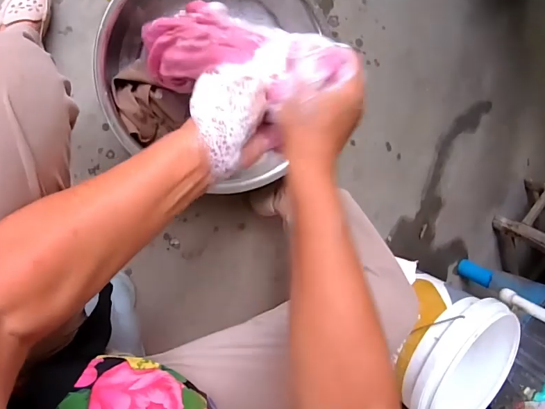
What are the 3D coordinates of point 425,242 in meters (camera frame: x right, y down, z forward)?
(0.412, 0.090, 1.092)

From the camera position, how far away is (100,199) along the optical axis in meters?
0.263

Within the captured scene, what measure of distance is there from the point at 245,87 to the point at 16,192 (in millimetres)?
178

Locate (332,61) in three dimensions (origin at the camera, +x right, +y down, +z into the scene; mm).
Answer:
(49, -112, 323)

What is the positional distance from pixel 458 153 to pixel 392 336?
82.4 centimetres

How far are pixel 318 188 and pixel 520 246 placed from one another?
1.281m

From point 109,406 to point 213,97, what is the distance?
0.829ft

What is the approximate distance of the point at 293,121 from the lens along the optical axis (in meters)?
0.327

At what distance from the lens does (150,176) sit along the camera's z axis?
0.286m

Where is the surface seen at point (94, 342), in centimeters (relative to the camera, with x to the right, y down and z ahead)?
(-16.3, 12.6, 35.5)

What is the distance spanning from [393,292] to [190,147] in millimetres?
289

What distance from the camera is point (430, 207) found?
1084mm

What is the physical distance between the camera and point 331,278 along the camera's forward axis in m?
0.317

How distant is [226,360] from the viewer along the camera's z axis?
470 millimetres

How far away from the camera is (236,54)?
0.337 meters

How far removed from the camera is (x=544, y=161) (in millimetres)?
1377

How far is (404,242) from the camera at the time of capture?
1051 mm
